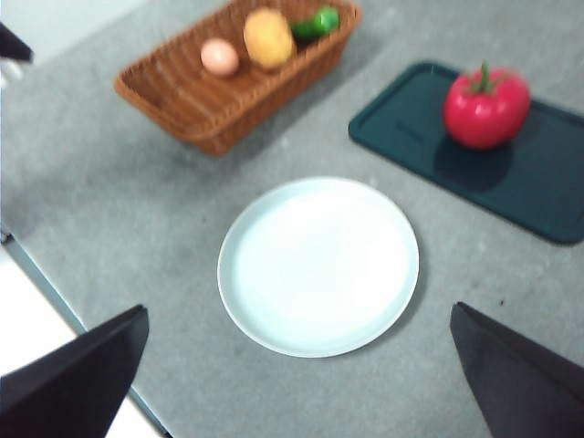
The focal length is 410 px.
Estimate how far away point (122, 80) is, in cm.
52.7
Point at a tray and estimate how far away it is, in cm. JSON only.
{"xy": [527, 180], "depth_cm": 40.7}
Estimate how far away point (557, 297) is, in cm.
34.2
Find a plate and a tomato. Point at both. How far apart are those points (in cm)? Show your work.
Plate: at (319, 264), depth ≈ 39.2 cm
Tomato: at (487, 102), depth ≈ 39.1 cm
Gap across the image ≈ 22.0 cm
Depth gap = 39.2 - 39.1 = 0.1 cm
Distance = √(gap across the image² + depth gap²) = √(22.0² + 0.1²) = 22.0 cm
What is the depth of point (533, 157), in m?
0.421
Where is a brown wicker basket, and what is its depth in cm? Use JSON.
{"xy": [205, 109], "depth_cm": 55.2}
